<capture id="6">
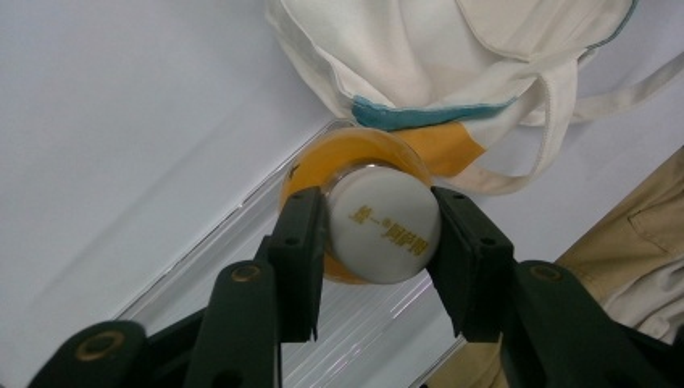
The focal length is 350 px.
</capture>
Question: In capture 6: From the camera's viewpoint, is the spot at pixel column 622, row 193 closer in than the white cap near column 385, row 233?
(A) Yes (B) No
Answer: B

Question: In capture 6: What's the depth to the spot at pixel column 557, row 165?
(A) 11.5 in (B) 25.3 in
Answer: A

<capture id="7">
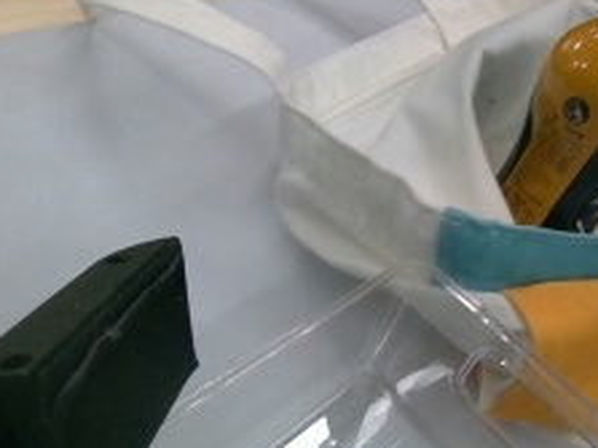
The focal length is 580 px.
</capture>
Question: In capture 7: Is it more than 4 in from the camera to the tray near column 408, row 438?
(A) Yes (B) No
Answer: A

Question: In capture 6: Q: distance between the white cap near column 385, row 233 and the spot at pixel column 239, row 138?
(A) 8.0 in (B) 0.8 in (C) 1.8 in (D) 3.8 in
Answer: A

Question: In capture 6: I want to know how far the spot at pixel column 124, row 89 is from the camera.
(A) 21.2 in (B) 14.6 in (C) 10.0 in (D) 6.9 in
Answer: C

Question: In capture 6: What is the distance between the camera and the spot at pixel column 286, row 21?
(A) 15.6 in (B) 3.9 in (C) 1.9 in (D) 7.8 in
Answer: D

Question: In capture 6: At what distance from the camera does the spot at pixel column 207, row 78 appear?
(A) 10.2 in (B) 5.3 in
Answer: A

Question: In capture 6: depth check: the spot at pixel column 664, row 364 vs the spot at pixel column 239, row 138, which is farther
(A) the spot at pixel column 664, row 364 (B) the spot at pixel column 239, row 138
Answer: B

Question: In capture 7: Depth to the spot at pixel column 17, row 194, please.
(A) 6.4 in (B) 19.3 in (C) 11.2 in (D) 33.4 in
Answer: C

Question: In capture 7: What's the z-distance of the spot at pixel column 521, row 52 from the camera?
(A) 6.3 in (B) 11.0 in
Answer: B

